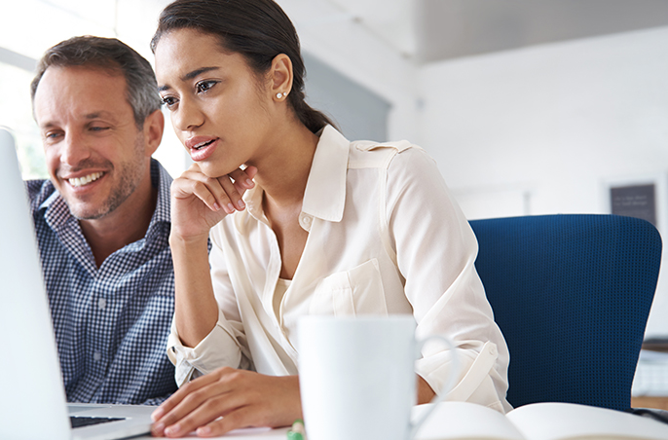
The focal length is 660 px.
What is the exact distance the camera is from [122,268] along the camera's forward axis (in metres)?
1.37

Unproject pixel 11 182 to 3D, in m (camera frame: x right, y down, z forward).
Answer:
(-0.27, -0.03, 0.56)

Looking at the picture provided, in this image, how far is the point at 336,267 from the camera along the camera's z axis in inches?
44.7

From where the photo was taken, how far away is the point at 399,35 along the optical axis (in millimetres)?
5311

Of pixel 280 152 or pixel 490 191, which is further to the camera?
pixel 490 191

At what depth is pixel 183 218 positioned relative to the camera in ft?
3.83

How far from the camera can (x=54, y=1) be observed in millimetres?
3654

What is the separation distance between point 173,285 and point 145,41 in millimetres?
2890

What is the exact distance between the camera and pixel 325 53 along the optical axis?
15.5ft

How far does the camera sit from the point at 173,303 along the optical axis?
1325 millimetres

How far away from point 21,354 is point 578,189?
5044 millimetres

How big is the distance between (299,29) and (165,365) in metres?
3.67

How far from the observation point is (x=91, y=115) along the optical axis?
1.48 metres

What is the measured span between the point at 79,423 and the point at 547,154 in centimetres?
501

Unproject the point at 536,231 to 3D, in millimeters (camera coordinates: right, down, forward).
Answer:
(361, 20, 1193)

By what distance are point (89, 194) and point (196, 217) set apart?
1.36 feet

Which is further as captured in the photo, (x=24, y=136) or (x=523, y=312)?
(x=24, y=136)

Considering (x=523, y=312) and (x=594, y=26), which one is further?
(x=594, y=26)

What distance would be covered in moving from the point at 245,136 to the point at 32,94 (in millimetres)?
712

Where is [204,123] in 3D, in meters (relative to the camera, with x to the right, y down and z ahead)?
(-0.23, -0.17, 1.15)

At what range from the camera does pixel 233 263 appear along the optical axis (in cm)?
125

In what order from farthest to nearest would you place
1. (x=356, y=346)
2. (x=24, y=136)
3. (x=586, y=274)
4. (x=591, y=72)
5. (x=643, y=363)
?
(x=591, y=72) → (x=643, y=363) → (x=24, y=136) → (x=586, y=274) → (x=356, y=346)

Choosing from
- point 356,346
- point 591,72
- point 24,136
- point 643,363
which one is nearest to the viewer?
point 356,346
